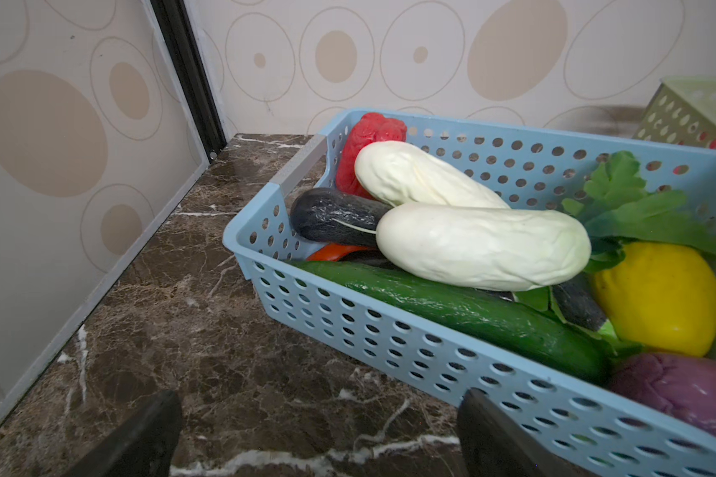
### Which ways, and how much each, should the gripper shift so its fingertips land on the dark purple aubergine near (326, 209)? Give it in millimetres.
right by 8, up by 20, forward by 132

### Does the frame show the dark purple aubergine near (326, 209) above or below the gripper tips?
above

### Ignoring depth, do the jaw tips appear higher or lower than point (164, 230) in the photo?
lower

